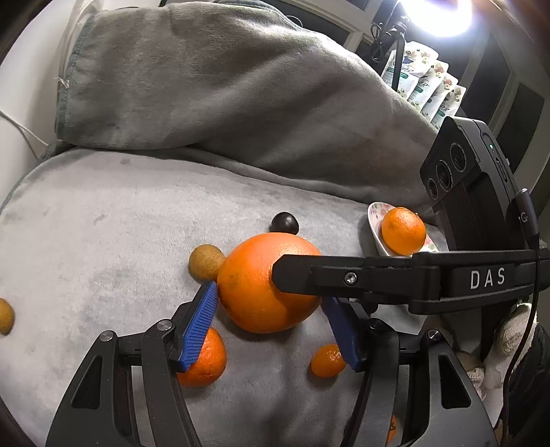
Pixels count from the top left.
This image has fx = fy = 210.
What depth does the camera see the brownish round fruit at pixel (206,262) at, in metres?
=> about 0.139 metres
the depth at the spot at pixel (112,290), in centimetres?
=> about 11.1 centimetres
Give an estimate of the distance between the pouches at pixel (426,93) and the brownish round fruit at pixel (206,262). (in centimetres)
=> about 62.0 centimetres
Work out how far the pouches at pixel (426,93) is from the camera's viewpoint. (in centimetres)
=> about 35.0 centimetres
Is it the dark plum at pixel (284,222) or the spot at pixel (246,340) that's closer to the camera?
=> the spot at pixel (246,340)
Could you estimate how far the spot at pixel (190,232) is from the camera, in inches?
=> about 6.8 inches
